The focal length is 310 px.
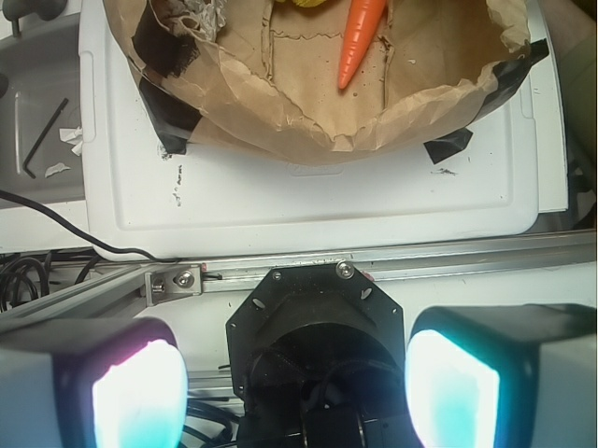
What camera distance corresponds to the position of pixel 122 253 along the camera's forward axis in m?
0.30

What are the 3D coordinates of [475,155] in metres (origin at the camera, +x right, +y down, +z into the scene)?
(0.188, -0.072, 0.295)

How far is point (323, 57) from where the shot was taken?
29.1 centimetres

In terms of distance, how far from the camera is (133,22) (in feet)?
0.53

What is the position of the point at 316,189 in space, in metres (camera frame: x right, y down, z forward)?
(0.031, -0.037, 0.294)

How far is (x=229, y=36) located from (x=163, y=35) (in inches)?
6.00

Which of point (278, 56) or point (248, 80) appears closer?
point (248, 80)

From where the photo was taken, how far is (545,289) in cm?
29.0

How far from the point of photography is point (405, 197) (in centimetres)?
29.4

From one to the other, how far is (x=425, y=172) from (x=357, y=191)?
2.75 inches

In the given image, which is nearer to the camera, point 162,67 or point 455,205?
point 162,67

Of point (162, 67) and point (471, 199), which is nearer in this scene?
point (162, 67)

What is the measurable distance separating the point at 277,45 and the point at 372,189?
0.553ft

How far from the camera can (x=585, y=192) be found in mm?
292

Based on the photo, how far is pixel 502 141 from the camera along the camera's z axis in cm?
29.5

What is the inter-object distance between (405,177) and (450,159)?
49mm

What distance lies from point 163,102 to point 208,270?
0.15 m

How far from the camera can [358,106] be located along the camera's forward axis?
28.8 cm

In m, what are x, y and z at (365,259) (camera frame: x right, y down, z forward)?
(0.077, 0.029, 0.291)

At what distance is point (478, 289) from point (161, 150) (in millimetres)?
337

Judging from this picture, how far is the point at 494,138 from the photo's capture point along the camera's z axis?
0.30 metres
